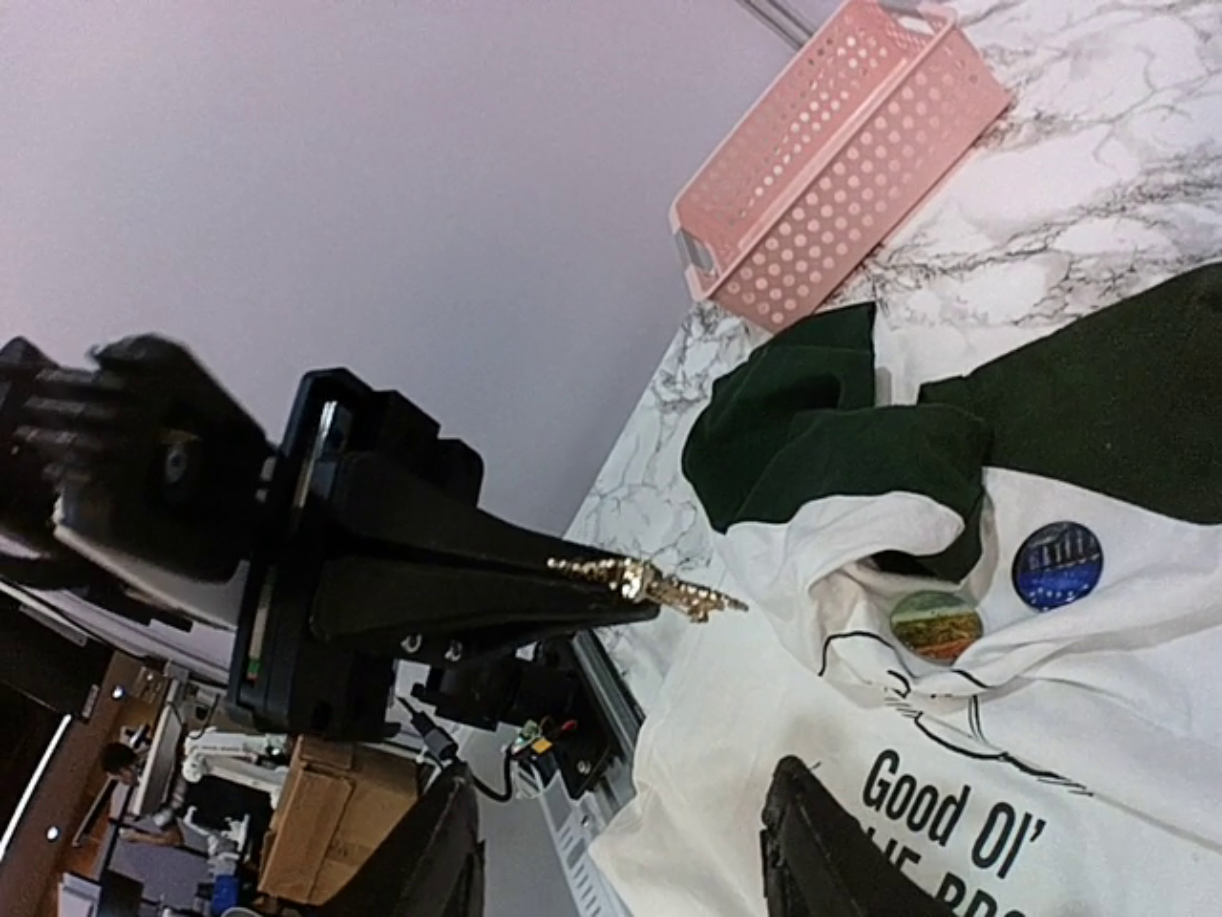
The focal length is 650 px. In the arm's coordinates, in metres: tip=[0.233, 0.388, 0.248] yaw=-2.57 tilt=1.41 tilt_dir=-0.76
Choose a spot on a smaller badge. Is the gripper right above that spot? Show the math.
Smaller badge: pixel (936, 625)
Going straight down, the gripper lands at: (1089, 826)
Offset right in the image ≈ -0.026 m
Offset up in the image ≈ 0.109 m
Image right, in the arm's axes = (cos(yaw), sin(yaw)) = (cos(-2.57), sin(-2.57)) = (-0.841, -0.541)
Image up, in the arm's axes = (-sin(yaw), cos(yaw)) = (0.541, -0.841)
Move = offset right * image right + offset up * image up = -0.026 * (-0.841, -0.541) + 0.109 * (0.541, -0.841) = (0.081, -0.078) m
Target = tip + move = (0.233, 0.388) + (0.081, -0.078) = (0.314, 0.310) m
Length of the move = sqrt(0.081^2 + (-0.078)^2) = 0.112 m
Lined up (within 0.02 m)? 0.112 >= 0.02, so no
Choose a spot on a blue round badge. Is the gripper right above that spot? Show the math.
Blue round badge: pixel (1058, 562)
Going straight down, the gripper lands at: (1089, 826)
Offset right in the image ≈ 0.033 m, after correcting for the viewing angle (in raw pixels, the point is left of the landing spot)
Offset up in the image ≈ 0.108 m
Image right, in the arm's axes = (cos(yaw), sin(yaw)) = (cos(-2.57), sin(-2.57)) = (-0.841, -0.541)
Image up, in the arm's axes = (-sin(yaw), cos(yaw)) = (0.541, -0.841)
Move = offset right * image right + offset up * image up = 0.033 * (-0.841, -0.541) + 0.108 * (0.541, -0.841) = (0.031, -0.109) m
Target = tip + move = (0.233, 0.388) + (0.031, -0.109) = (0.264, 0.279) m
Length of the move = sqrt(0.031^2 + (-0.109)^2) = 0.113 m
Lined up (within 0.02 m)? 0.113 >= 0.02, so no
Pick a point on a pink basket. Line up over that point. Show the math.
Pink basket: pixel (884, 100)
Going straight down, the gripper lands at: (1089, 826)
Offset right in the image ≈ 0.134 m, after correcting for the viewing angle (in raw pixels, the point is left of the landing spot)
Offset up in the image ≈ 0.395 m
Image right, in the arm's axes = (cos(yaw), sin(yaw)) = (cos(-2.57), sin(-2.57)) = (-0.841, -0.541)
Image up, in the arm's axes = (-sin(yaw), cos(yaw)) = (0.541, -0.841)
Move = offset right * image right + offset up * image up = 0.134 * (-0.841, -0.541) + 0.395 * (0.541, -0.841) = (0.101, -0.405) m
Target = tip + move = (0.233, 0.388) + (0.101, -0.405) = (0.334, -0.017) m
Length of the move = sqrt(0.101^2 + (-0.405)^2) = 0.417 m
Lined up already (within 0.02 m)? 0.417 >= 0.02, so no
